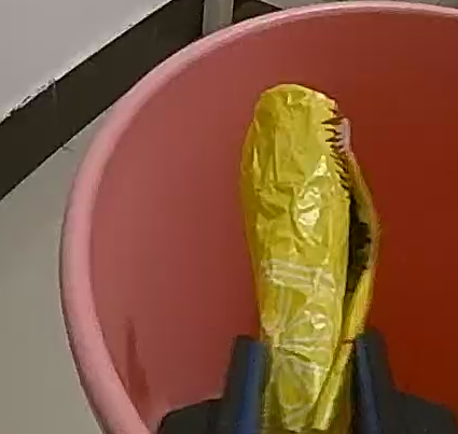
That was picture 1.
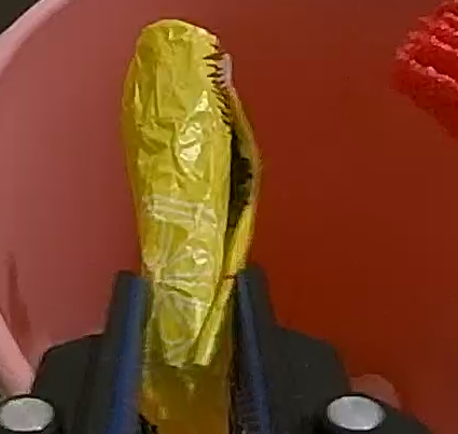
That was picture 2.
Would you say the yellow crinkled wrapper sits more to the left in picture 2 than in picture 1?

Yes

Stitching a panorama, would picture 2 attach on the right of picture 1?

Yes

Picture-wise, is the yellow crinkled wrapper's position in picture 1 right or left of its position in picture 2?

Right

